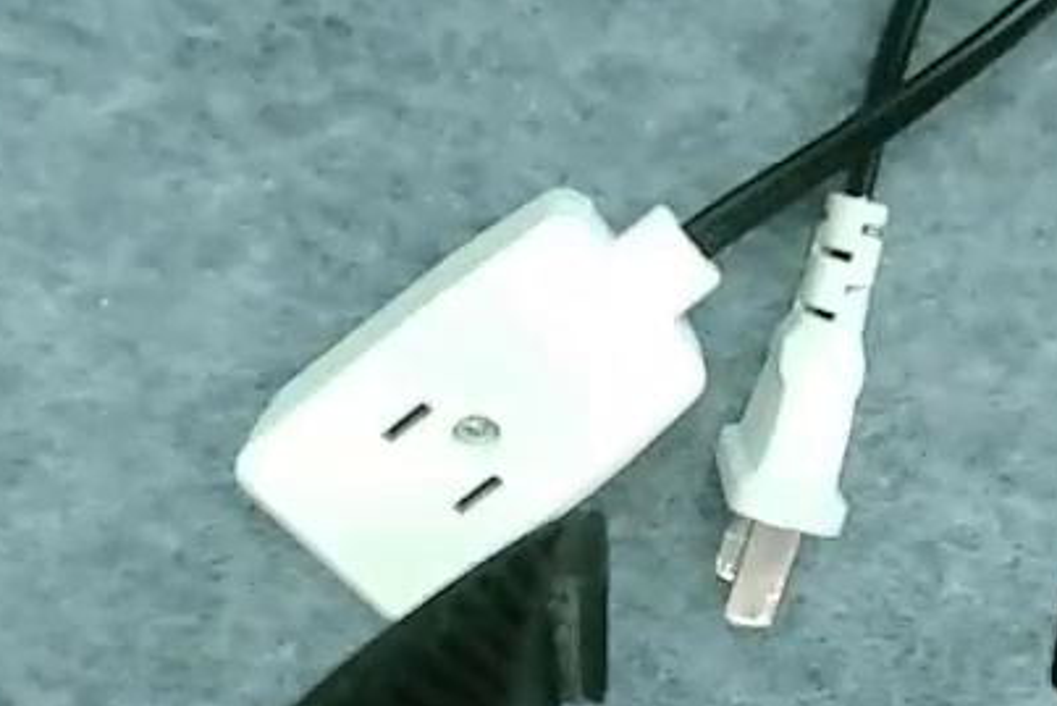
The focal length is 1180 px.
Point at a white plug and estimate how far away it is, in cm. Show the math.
Location: (473, 413)
Edge pixels: (304, 544), (690, 241)
Size in pixels = √((690 − 304)² + (544 − 241)²) = 491 px
Actual size ≈ 5.8 cm
Depth = focal length × actual size ÷ size in pixels = 1180 × 5.8 ÷ 491 = 13.9 cm
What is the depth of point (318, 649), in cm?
17.0
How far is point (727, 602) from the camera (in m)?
0.167
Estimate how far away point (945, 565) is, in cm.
17.4
